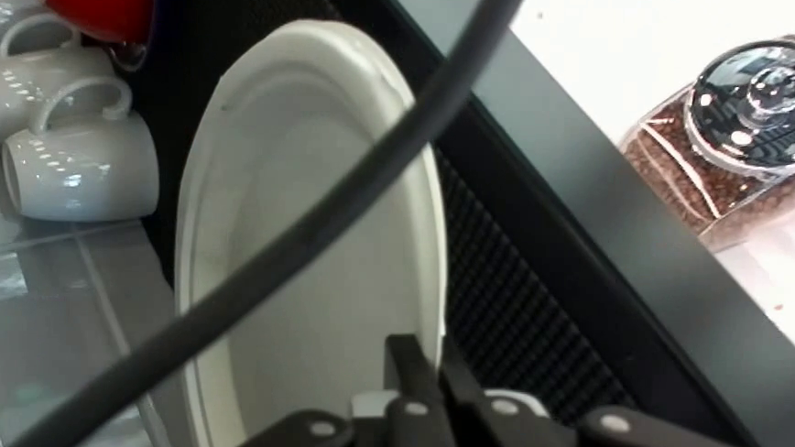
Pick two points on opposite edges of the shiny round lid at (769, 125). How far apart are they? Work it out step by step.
True span ≈ 12.6 cm
Edge pixels: (768, 172), (772, 40)
Apparent span = √((772 - 768)² + (172 - 40)²) = 132 px
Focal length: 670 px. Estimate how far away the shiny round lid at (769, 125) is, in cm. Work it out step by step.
Depth = focal length · true span / apparent span = 670 · 12.6 / 132 = 64.0 cm
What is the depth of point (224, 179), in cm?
25.8
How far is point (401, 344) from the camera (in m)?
0.158
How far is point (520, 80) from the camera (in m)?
0.244
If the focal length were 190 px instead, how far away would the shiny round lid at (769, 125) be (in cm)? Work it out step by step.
Depth = focal length · true span / apparent span = 190 · 12.6 / 132 = 18.1 cm
